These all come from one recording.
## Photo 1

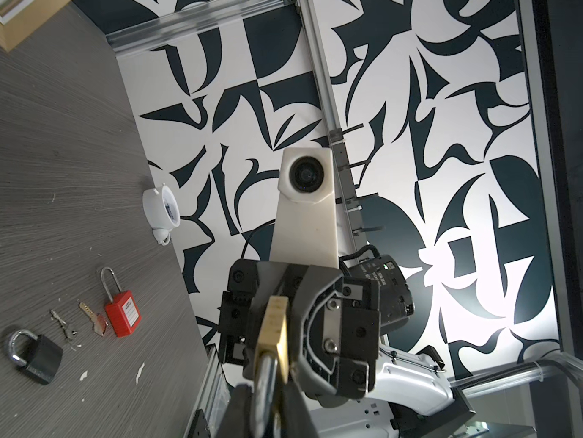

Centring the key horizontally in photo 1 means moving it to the right.
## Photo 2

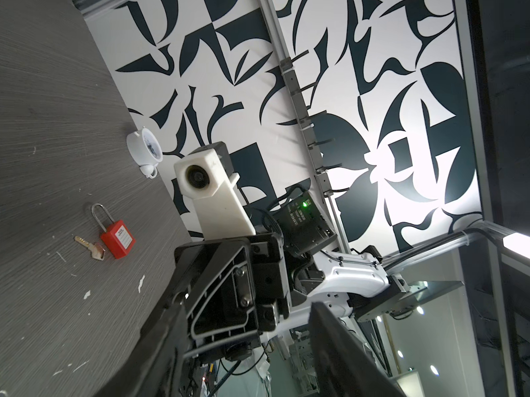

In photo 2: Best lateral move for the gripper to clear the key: right.
